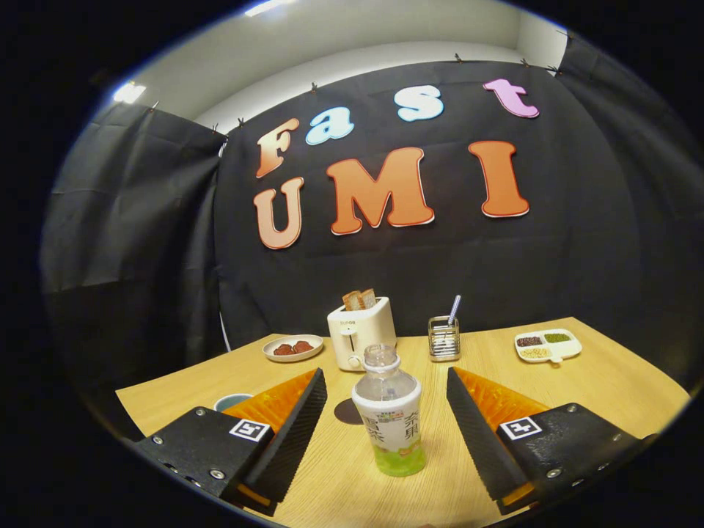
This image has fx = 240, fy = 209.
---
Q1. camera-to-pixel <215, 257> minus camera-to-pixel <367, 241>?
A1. ~0.398 metres

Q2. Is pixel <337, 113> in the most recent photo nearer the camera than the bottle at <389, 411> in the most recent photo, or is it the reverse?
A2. the bottle at <389, 411> in the most recent photo

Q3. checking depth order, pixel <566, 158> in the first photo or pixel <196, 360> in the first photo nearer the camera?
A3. pixel <566, 158> in the first photo

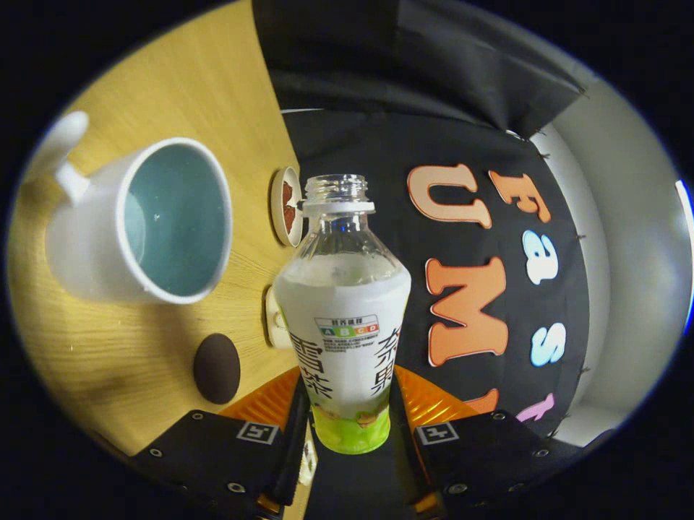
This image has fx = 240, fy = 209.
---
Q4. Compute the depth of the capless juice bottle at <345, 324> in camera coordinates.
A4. ~0.081 metres

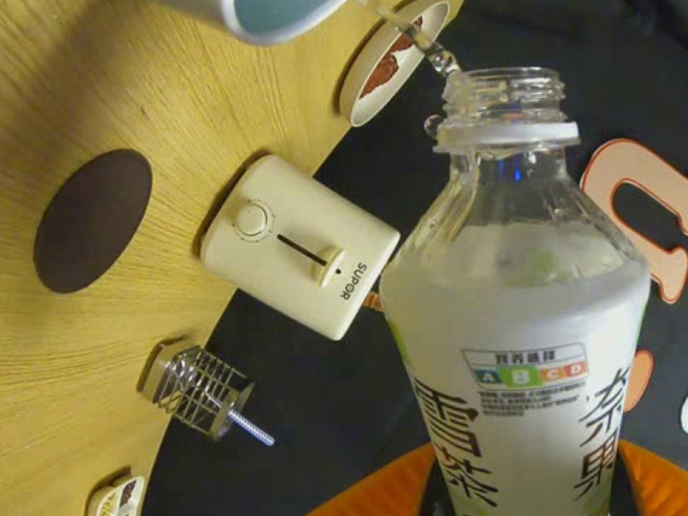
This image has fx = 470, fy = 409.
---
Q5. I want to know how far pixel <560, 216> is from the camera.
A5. ~0.082 metres

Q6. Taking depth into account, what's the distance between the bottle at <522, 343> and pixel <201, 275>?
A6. ~0.402 metres

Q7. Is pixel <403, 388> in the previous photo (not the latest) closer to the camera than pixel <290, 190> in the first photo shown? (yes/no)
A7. yes

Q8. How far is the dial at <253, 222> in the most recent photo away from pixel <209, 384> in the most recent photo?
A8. ~0.224 metres

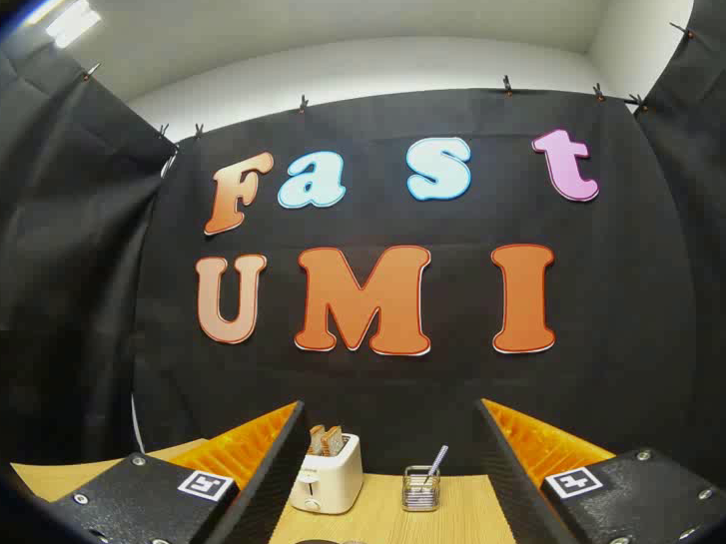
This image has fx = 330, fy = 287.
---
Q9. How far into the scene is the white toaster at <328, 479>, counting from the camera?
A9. ~0.439 metres

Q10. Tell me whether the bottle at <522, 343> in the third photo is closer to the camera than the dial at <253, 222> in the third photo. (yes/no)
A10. yes

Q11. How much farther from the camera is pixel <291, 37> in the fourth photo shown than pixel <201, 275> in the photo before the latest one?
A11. 1.321 metres

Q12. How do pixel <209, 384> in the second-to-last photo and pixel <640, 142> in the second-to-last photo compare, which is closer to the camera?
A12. pixel <209, 384> in the second-to-last photo

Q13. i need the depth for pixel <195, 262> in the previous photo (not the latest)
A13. ~0.405 metres

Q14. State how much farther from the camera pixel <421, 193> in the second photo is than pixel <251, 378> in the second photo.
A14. ~0.482 metres

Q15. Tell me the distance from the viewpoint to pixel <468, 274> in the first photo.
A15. ~0.616 metres

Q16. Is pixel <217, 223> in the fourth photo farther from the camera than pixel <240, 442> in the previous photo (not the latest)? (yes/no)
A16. yes

